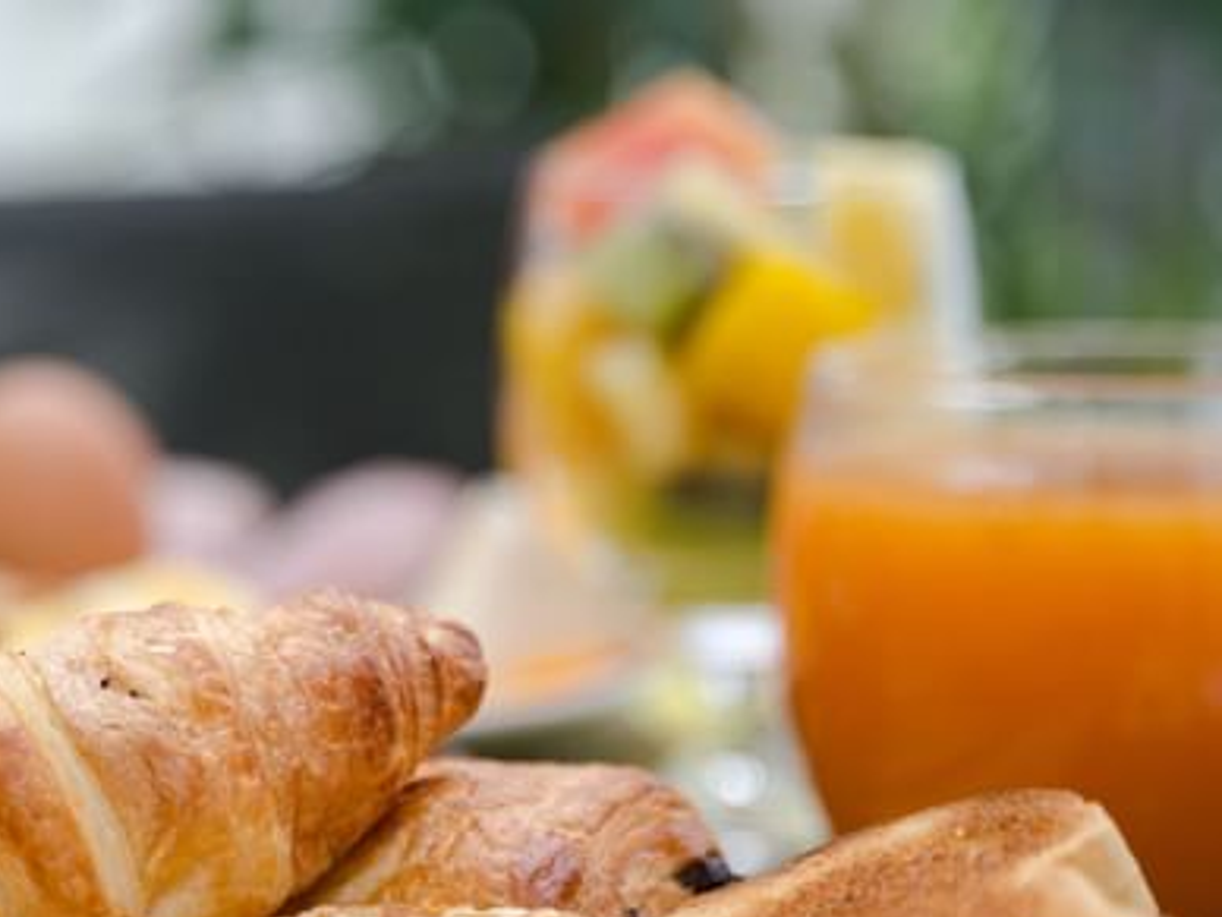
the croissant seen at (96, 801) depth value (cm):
56.9
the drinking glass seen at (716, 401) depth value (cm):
83.3
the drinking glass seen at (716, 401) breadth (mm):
91
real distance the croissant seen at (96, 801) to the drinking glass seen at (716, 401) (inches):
11.6
